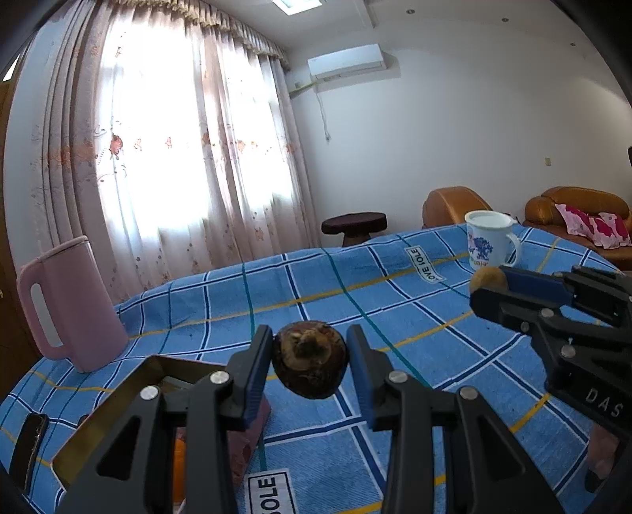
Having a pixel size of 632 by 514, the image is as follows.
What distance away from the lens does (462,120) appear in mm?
1713

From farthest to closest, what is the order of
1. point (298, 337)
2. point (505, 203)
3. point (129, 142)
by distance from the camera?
point (505, 203) → point (129, 142) → point (298, 337)

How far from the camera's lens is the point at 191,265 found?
1188mm

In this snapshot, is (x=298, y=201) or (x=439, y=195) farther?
(x=298, y=201)

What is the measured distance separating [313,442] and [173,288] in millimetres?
380

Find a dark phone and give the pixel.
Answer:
(27,446)

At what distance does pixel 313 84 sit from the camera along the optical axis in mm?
2094

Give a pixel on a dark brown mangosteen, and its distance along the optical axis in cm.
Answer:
(311, 365), 10.1 cm

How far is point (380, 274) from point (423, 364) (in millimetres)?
211

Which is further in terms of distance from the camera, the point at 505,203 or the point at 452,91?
the point at 505,203

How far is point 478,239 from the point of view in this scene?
339mm

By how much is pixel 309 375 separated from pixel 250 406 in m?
0.035

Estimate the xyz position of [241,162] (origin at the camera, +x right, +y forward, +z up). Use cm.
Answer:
(-48.3, 154.7, 76.7)

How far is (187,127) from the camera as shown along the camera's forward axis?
3.507 ft

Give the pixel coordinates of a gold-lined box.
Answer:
[118, 399]

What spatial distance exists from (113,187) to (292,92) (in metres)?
2.276

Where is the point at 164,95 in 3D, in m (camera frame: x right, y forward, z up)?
(-0.802, 0.893, 0.974)

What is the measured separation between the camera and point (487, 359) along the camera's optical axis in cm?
18.1

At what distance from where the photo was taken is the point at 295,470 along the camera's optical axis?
0.131 meters

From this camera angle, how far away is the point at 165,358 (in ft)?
0.721

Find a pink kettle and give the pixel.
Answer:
[67, 308]
